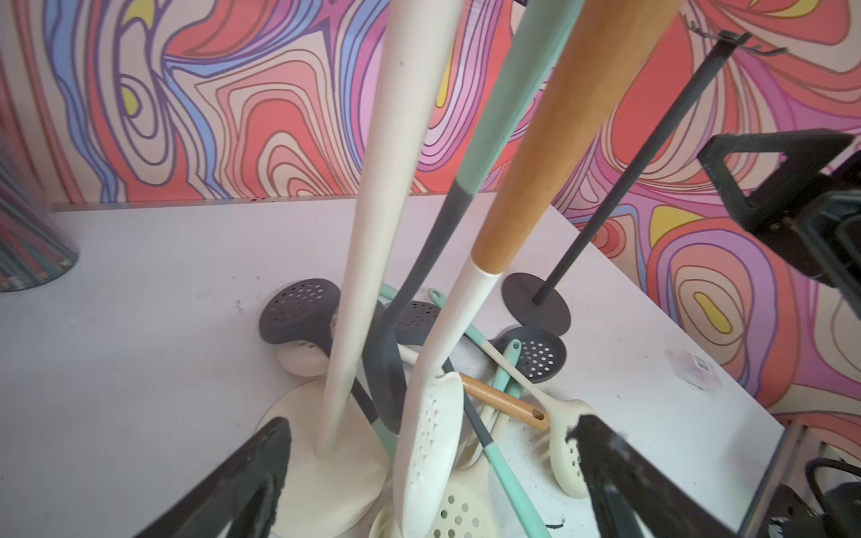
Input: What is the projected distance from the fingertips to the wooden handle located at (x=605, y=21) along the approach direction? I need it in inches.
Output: 0.6 in.
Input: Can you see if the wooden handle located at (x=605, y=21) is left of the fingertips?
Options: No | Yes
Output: No
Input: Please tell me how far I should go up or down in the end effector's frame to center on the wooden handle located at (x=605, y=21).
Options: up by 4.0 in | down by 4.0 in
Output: up by 4.0 in
